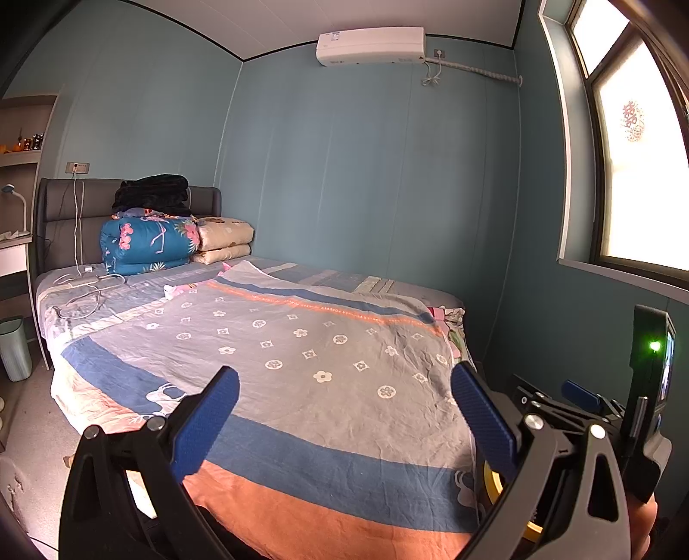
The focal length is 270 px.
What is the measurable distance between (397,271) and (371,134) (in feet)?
3.532

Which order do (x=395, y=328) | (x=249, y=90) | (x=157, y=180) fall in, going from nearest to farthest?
(x=395, y=328) < (x=157, y=180) < (x=249, y=90)

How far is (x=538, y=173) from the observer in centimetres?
108.3

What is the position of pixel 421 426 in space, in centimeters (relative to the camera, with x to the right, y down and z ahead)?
(15.5, 27.0, 47.1)

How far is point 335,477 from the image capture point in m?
0.336

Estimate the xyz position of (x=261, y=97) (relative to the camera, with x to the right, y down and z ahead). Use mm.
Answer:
(-832, -1936, 2001)

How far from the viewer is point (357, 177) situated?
1.868m

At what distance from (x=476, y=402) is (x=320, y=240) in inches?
80.74

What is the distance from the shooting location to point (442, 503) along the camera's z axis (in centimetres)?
28.3

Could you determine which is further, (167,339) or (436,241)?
(436,241)

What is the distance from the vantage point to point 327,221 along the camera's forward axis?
2.024 meters

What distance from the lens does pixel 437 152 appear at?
1.624 m

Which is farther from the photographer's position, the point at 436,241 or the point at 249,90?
the point at 249,90

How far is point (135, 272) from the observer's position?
121.7 cm

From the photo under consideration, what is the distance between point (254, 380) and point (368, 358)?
12.53 inches

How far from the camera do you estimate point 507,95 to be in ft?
4.294

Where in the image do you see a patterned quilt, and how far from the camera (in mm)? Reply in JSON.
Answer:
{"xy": [301, 366], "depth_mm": 661}

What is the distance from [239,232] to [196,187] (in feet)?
2.504
